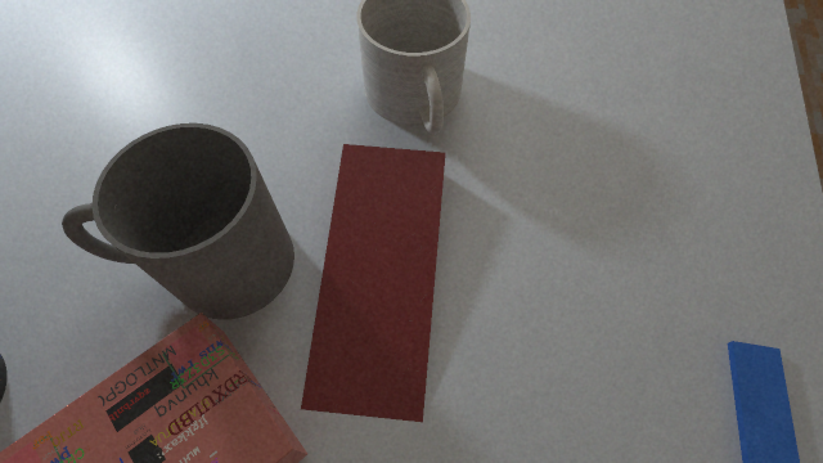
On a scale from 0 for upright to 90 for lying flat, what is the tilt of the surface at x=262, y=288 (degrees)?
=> 0°
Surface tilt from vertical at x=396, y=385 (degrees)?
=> 81°
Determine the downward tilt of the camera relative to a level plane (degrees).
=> 62°
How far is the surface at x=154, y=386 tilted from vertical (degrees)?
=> 90°
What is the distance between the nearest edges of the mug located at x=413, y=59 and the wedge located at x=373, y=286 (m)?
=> 0.016 m
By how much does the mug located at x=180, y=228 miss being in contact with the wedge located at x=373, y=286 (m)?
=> 0.025 m
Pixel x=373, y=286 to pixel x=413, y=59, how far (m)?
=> 0.165 m
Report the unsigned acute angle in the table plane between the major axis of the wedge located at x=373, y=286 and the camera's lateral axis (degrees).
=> 84°
